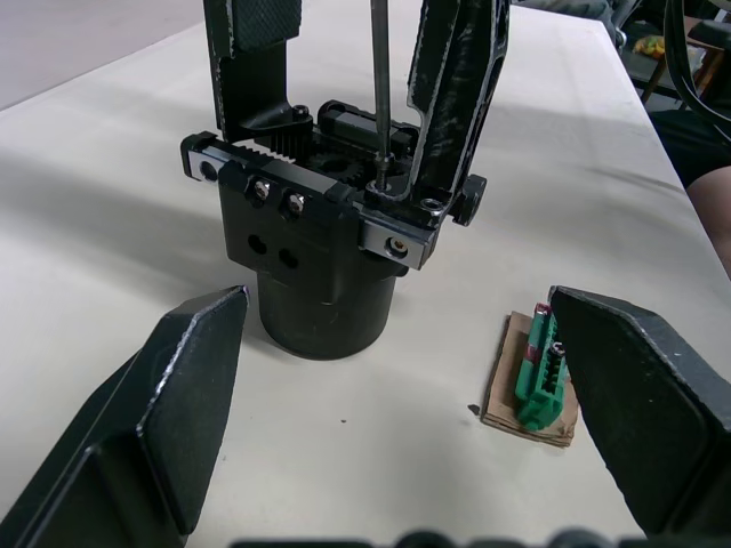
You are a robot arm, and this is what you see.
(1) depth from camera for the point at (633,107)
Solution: 35.1 centimeters.
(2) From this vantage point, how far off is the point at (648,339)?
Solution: 7.0 centimeters.
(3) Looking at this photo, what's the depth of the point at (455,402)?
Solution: 14.2 centimeters.
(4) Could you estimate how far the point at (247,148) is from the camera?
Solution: 12.1 centimeters.
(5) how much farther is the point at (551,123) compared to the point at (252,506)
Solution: 20.3 centimeters.
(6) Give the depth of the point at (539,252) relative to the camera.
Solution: 20.3 centimeters.
